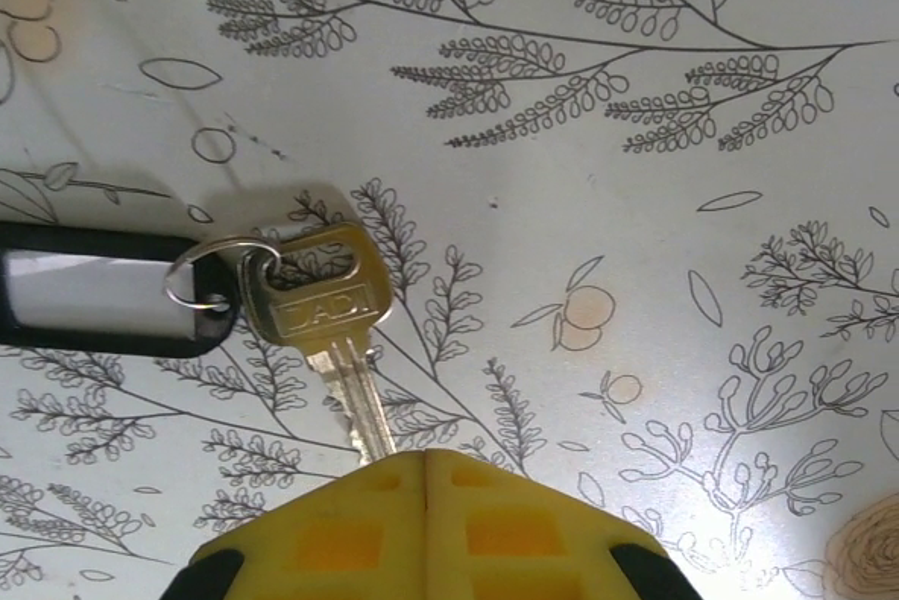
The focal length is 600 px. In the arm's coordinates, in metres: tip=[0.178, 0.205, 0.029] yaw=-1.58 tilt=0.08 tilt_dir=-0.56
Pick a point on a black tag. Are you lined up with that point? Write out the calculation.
Black tag: pixel (79, 289)
Spot straight below the gripper: (418, 404)
Offset right in the image ≈ -0.056 m
Offset up in the image ≈ 0.026 m
Image right, in the arm's axes = (cos(yaw), sin(yaw)) = (cos(-1.58), sin(-1.58)) = (-0.009, -1.000)
Image up, in the arm's axes = (-sin(yaw), cos(yaw)) = (1.000, -0.009)
Move = offset right × image right + offset up × image up = -0.056 × (-0.009, -1.000) + 0.026 × (1.000, -0.009) = (0.027, 0.056) m
Target = tip + move = (0.178, 0.205) + (0.027, 0.056) = (0.205, 0.261) m
Distance to move = √(0.027² + 0.056²) = 0.062 m
Lined up (within 0.02 m)? 0.062 ≥ 0.02, so no
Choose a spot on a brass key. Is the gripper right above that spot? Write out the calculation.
Brass key: pixel (319, 300)
Spot straight below the gripper: (418, 404)
Offset right in the image ≈ -0.017 m
Offset up in the image ≈ 0.024 m
Image right, in the arm's axes = (cos(yaw), sin(yaw)) = (cos(-1.58), sin(-1.58)) = (-0.009, -1.000)
Image up, in the arm's axes = (-sin(yaw), cos(yaw)) = (1.000, -0.009)
Move = offset right × image right + offset up × image up = -0.017 × (-0.009, -1.000) + 0.024 × (1.000, -0.009) = (0.024, 0.017) m
Target = tip + move = (0.178, 0.205) + (0.024, 0.017) = (0.202, 0.222) m
Distance to move = √(0.024² + 0.017²) = 0.029 m
Lined up (within 0.02 m)? 0.029 ≥ 0.02, so no
